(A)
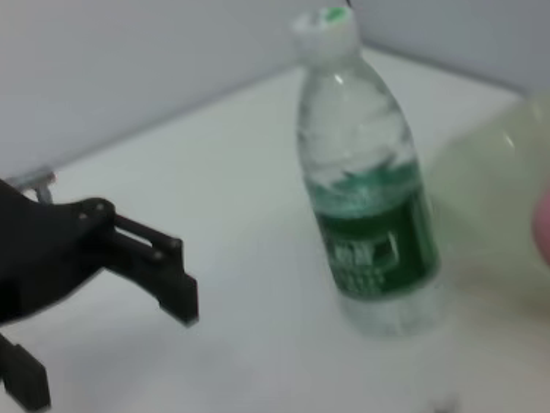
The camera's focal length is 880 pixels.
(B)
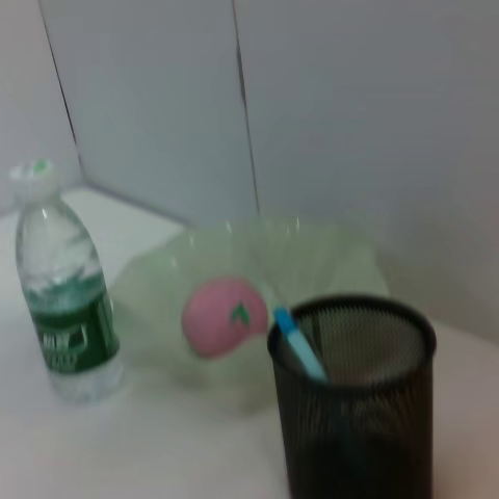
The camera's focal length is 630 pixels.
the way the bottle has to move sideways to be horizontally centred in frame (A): left.
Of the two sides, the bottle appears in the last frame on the left.
